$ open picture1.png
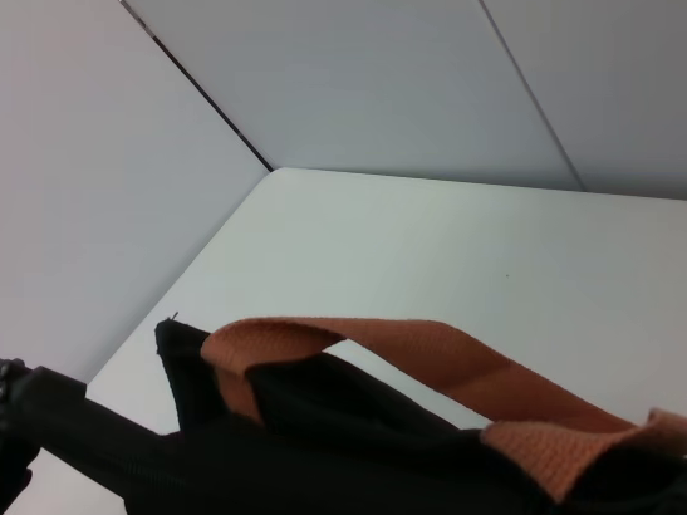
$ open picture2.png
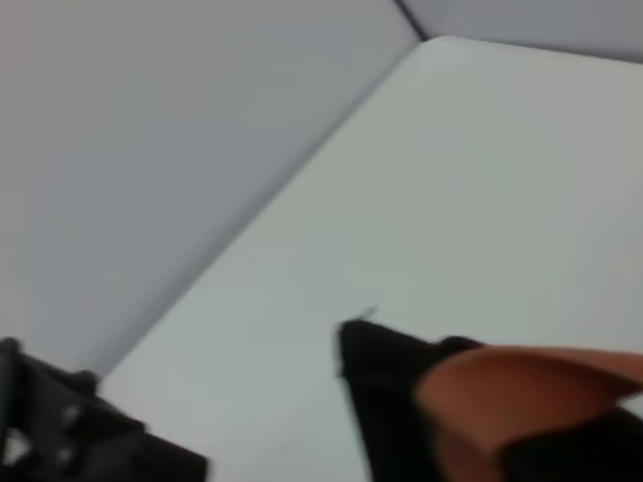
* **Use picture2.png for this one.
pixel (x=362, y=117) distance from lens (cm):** 74.8
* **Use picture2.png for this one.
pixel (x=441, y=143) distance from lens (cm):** 66.2
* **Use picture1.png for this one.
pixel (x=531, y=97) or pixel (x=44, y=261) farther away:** pixel (x=44, y=261)
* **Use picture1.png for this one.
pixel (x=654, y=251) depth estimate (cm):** 45.7
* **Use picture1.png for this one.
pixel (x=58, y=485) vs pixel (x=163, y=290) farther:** pixel (x=163, y=290)
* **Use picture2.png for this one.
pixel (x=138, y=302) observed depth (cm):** 73.4
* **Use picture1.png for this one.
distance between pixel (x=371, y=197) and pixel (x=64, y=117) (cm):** 29.1
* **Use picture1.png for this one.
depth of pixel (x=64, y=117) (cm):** 71.4
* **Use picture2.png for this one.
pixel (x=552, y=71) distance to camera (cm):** 63.9
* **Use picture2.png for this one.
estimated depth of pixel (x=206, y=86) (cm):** 71.1
